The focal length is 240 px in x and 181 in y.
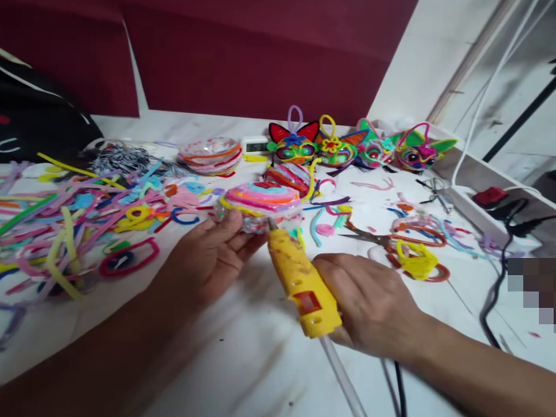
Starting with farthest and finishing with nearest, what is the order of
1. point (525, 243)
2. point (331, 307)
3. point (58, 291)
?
1. point (525, 243)
2. point (58, 291)
3. point (331, 307)

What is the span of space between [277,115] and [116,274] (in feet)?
1.918

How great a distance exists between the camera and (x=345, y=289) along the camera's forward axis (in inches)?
7.59

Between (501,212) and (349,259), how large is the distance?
366mm

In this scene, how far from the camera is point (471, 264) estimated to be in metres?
0.347

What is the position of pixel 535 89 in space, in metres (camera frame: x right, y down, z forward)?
(0.637, -0.389, 0.507)

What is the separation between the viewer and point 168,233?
14.35 inches

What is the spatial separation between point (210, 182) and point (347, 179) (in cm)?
28.0

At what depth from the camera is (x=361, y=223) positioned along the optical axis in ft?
1.294

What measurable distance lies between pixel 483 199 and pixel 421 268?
24.1cm

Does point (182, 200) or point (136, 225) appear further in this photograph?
point (182, 200)

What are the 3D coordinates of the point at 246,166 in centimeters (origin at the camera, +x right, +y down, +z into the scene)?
(-6.8, -12.2, 52.8)

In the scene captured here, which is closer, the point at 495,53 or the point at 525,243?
the point at 525,243

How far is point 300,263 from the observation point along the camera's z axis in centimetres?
20.1

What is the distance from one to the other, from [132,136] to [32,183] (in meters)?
0.230

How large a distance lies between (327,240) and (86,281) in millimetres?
289

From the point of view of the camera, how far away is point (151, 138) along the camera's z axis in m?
0.570

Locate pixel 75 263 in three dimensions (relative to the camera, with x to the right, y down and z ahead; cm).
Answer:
(-21.5, 7.5, 29.1)

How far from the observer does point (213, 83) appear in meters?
0.578

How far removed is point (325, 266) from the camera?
0.209m

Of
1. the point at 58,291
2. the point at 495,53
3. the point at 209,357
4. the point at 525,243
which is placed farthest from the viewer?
the point at 495,53

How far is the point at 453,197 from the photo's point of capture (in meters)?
0.453
